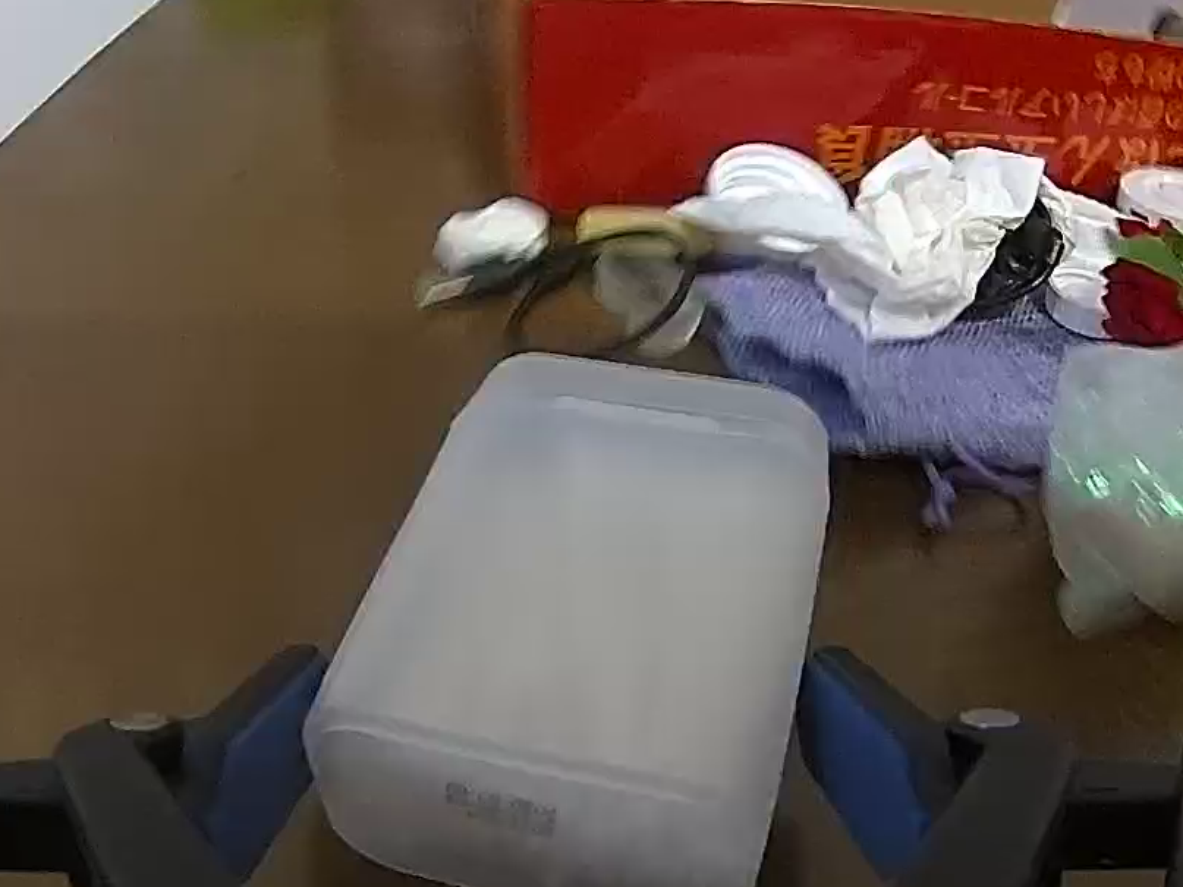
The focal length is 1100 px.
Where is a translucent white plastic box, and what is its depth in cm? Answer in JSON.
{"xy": [559, 692], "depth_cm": 12.9}
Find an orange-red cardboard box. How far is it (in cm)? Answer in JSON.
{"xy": [672, 25], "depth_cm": 27.1}
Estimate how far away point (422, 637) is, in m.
0.137
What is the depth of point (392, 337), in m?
0.273
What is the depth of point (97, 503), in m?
0.219
